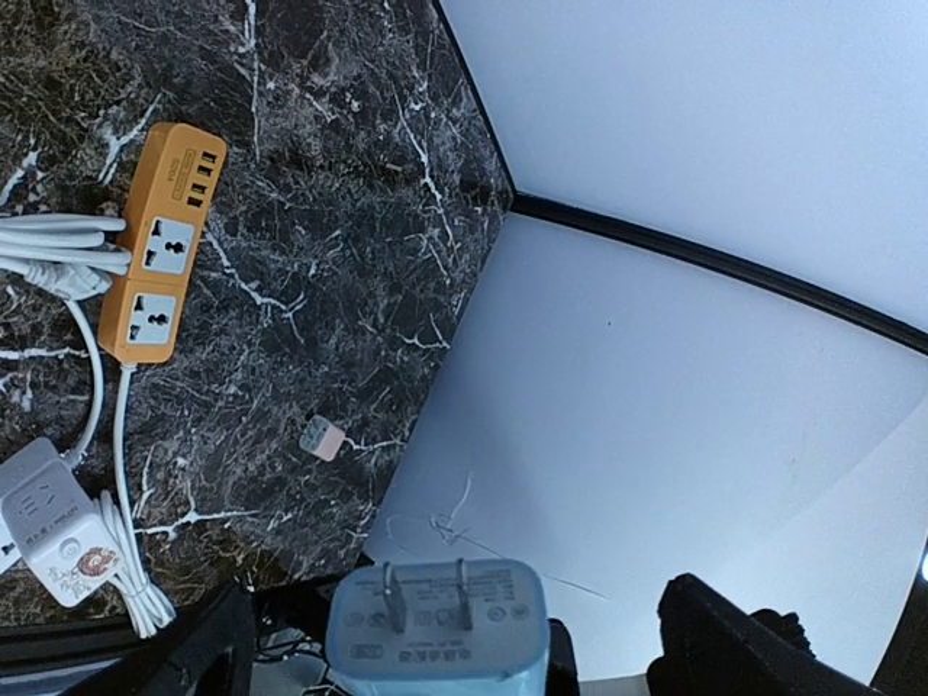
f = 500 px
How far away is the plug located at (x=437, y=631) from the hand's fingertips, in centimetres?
1.3 cm

